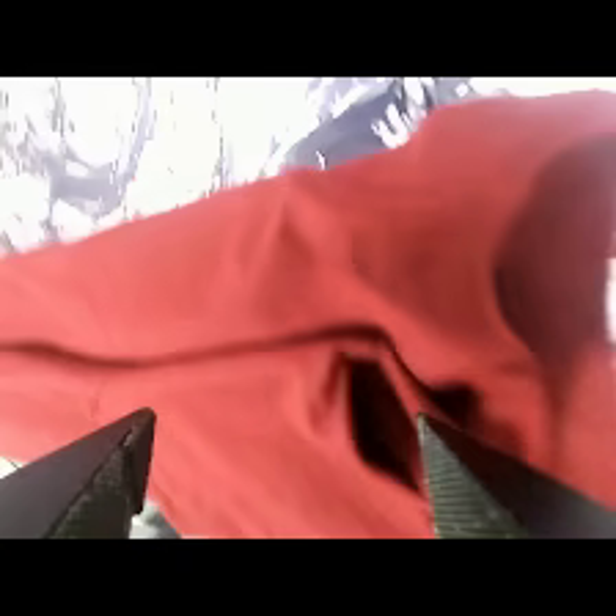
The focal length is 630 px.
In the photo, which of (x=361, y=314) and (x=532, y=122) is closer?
(x=532, y=122)

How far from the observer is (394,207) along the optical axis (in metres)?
0.21

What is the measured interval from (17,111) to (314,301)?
0.616ft

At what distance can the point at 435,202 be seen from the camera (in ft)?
0.65

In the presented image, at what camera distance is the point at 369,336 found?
24.1cm

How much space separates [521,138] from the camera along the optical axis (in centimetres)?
17.4

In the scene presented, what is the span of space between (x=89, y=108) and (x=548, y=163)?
203mm

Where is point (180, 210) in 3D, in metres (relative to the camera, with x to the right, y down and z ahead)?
(-0.039, -0.058, 0.280)

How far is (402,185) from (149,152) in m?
0.12

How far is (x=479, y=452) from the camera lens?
0.14m

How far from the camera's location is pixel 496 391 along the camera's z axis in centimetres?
22.1

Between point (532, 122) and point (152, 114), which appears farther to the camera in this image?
point (152, 114)

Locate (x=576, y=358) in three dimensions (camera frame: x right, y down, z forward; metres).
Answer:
(0.096, 0.005, 0.198)

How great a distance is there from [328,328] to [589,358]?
0.10 metres

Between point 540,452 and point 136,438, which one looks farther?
point 540,452

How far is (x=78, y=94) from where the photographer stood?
11.29 inches

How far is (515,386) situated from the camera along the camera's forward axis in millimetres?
215

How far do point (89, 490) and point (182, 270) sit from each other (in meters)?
0.18

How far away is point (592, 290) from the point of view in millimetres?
184

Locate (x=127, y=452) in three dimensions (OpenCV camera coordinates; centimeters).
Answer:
(-3.2, 2.5, 14.3)

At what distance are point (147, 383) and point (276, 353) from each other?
0.10 meters
